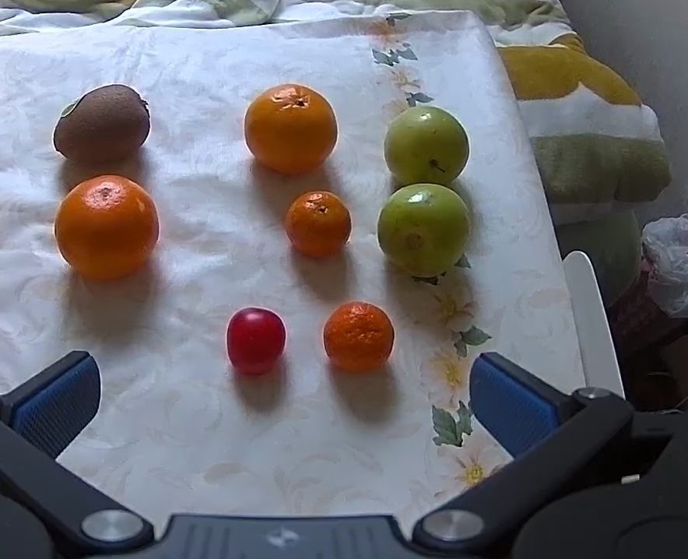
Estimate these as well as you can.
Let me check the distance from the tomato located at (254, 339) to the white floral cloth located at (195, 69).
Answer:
Looks like 226 mm.
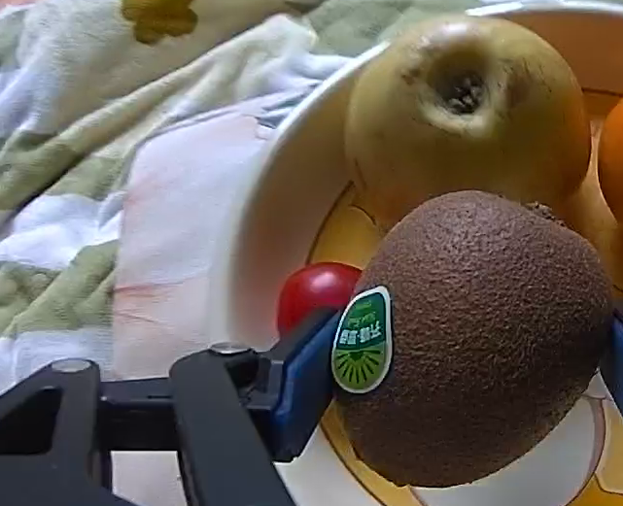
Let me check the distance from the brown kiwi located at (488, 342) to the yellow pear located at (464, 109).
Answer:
Looks like 80 mm.
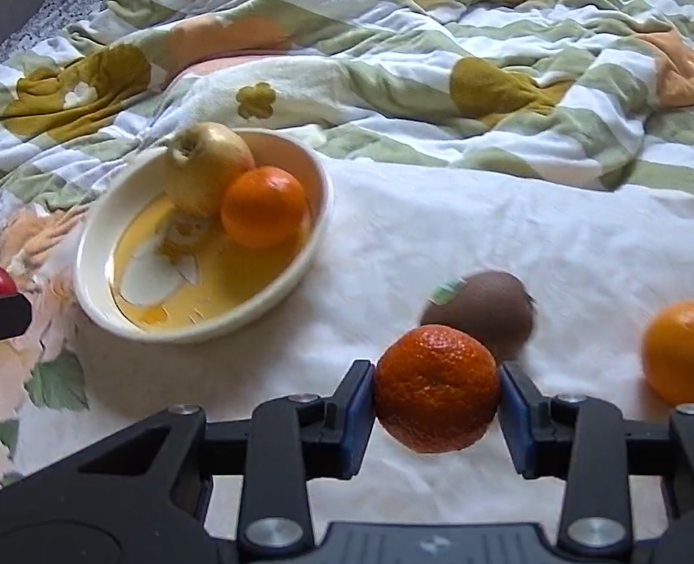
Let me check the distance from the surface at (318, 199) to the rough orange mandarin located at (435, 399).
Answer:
Looks like 261 mm.
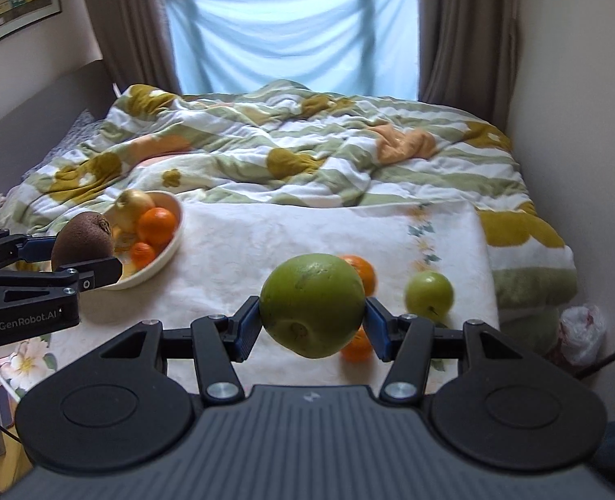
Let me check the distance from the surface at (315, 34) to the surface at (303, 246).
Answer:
Looks like 1304 mm.
